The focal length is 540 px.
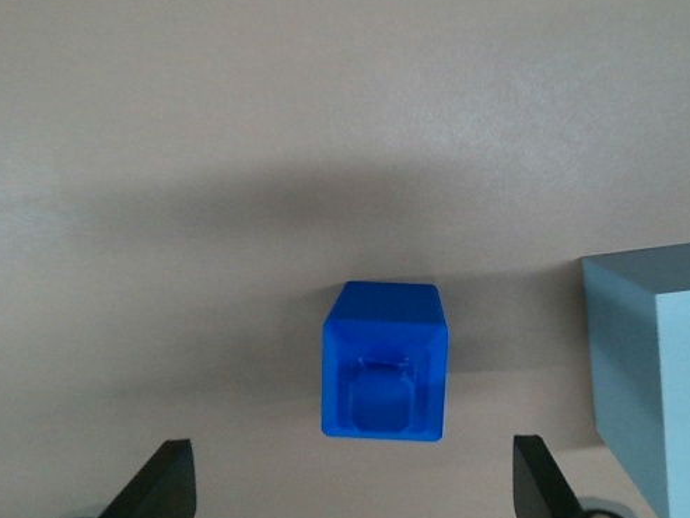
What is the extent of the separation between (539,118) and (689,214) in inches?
3.37

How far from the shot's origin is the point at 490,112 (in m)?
0.244

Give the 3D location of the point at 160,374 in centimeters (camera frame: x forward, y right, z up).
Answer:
(28.2, -9.3, -5.8)

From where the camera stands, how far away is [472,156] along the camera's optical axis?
24.8 centimetres

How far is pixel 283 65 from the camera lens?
0.825ft

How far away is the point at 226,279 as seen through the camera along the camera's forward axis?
0.887ft

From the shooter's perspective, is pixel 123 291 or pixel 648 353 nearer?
pixel 648 353

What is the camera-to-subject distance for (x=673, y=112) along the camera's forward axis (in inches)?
9.23

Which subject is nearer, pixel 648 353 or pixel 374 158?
pixel 648 353

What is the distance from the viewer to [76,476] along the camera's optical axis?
295 millimetres

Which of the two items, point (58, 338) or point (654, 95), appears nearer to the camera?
point (654, 95)

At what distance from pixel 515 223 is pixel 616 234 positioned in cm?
4.9

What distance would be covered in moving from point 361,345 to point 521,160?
0.121 m

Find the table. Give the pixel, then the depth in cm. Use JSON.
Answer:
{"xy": [219, 80], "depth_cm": 25.6}

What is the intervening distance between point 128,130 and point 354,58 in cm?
11.3

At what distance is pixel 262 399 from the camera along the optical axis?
27.8 cm

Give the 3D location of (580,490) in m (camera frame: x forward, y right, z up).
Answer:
(0.267, 0.120, -0.119)

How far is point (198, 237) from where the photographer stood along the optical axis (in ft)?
0.882
